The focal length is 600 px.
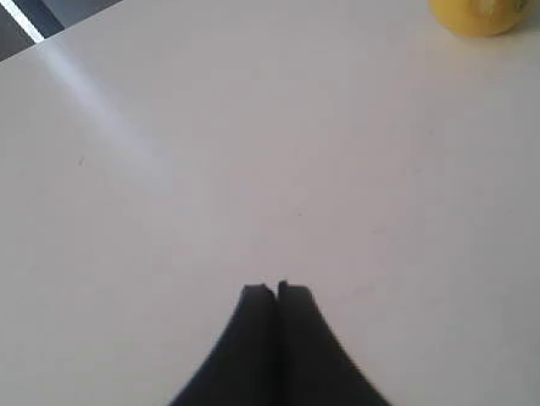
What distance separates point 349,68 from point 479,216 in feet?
0.537

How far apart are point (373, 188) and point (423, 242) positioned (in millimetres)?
49

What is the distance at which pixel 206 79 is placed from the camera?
1.606 feet

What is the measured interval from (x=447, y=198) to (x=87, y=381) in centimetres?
21.5

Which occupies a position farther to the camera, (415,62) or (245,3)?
(245,3)

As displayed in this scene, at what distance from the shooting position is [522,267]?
263mm

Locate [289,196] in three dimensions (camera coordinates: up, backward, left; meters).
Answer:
(0.004, -0.354, -0.012)

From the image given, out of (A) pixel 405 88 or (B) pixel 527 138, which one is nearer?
(B) pixel 527 138

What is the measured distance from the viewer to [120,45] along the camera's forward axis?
616 millimetres

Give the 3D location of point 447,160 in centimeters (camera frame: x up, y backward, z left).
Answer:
(2.3, -31.9, -9.5)

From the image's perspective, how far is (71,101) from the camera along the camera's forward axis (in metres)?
0.578

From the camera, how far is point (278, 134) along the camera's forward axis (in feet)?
1.305

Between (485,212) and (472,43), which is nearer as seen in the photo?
(485,212)

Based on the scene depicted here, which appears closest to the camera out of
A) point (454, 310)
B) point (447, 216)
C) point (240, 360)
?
point (240, 360)

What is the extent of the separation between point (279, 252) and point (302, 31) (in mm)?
217

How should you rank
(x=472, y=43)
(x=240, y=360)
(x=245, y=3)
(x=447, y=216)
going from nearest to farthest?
(x=240, y=360), (x=447, y=216), (x=472, y=43), (x=245, y=3)

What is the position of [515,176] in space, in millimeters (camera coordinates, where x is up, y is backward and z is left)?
(13, -294, -119)

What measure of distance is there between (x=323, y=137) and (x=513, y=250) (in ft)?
0.472

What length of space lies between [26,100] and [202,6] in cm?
21.2

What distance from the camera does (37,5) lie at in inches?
39.79

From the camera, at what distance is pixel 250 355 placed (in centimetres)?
8.9

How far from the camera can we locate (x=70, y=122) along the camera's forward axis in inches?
21.61

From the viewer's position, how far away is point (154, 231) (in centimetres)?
39.1
